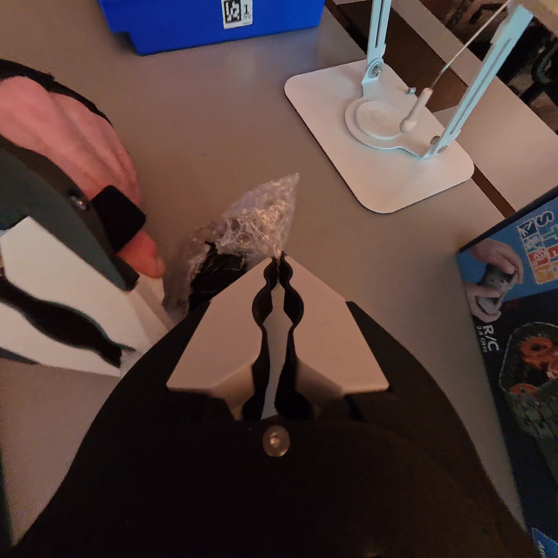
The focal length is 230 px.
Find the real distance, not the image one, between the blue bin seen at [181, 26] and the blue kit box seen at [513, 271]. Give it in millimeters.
441 mm

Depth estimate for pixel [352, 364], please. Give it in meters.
0.070 m

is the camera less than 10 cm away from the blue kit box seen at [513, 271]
No

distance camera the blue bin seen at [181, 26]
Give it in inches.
11.3 in

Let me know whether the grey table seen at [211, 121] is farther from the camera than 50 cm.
No

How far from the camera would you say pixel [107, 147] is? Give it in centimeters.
12.7 cm

